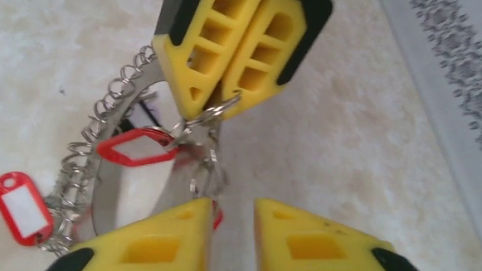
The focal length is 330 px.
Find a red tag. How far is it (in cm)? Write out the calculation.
Position in the image: (22, 208)
Endpoints: (5, 174), (40, 241)
Size in the image = √((40 - 5)² + (241 - 174)²) = 76 px
Physical size ≈ 4.8 cm
Distance from the camera = focal length × physical size / size in the image = 330 × 4.8 / 76 = 20.8 cm
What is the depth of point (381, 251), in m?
0.06
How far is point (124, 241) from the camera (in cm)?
6.7
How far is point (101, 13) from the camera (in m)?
0.30
